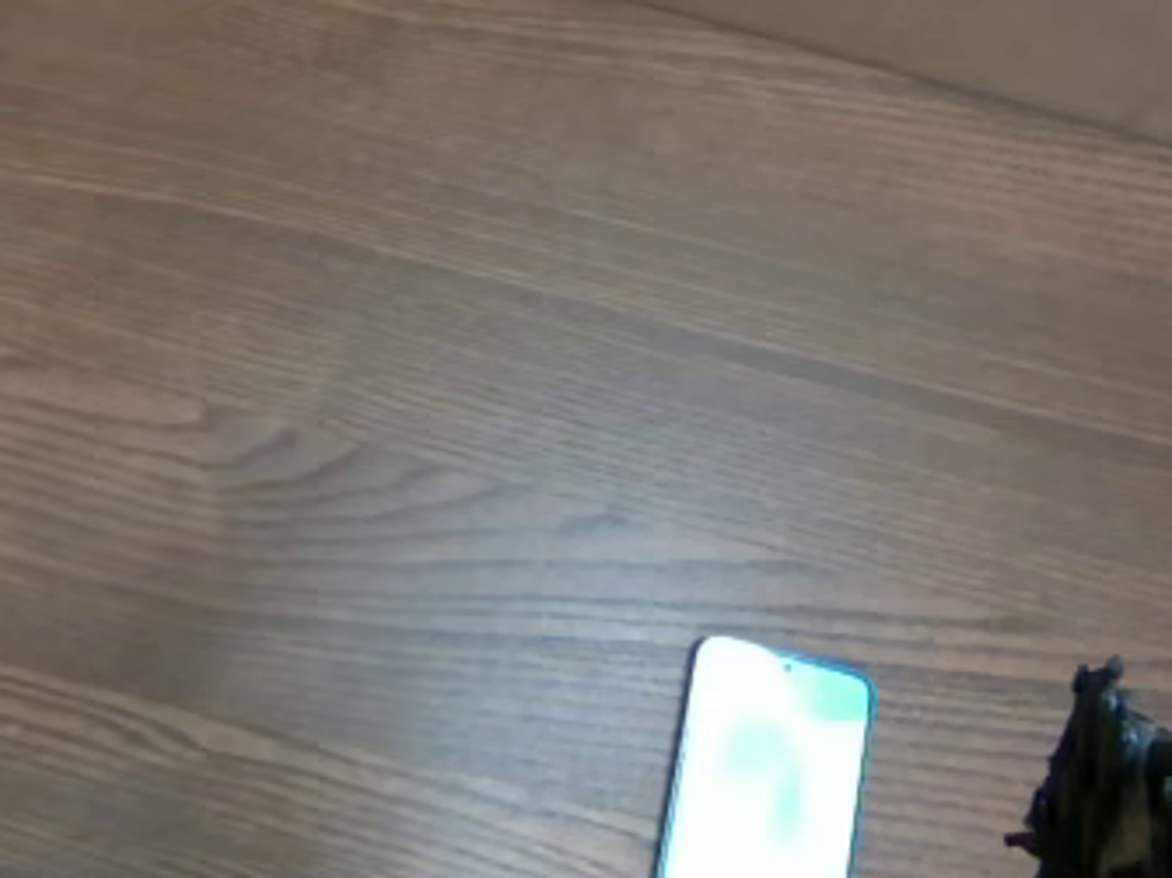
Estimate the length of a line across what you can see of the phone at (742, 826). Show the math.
Physical size ~ 7.5 cm
Endpoints: (669, 816), (853, 842)
Size in the image = sqrt((853 - 669)**2 + (842 - 816)**2) = 186 px
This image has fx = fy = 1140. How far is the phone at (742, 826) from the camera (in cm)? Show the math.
Depth = focal length * physical size / size in the image = 1140 * 7.5 / 186 = 46.0 cm
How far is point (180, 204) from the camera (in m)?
0.517
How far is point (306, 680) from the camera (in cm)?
45.9
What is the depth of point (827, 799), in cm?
45.6
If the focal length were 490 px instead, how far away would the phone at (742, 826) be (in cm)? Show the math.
Depth = focal length * physical size / size in the image = 490 * 7.5 / 186 = 19.8 cm
